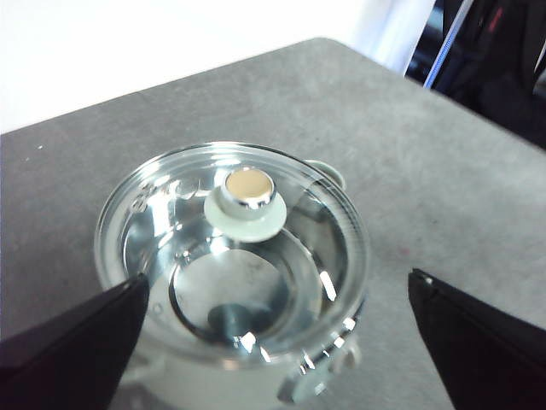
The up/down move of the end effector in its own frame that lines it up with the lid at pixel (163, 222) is 8 cm down.
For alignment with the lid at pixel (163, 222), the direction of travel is left.
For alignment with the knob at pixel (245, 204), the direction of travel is left.
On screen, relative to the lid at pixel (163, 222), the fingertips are lower.
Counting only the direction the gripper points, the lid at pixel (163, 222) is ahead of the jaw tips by 24 cm.
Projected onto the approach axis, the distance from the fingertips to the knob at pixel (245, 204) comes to 17 cm.
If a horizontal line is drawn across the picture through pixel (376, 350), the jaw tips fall above it.
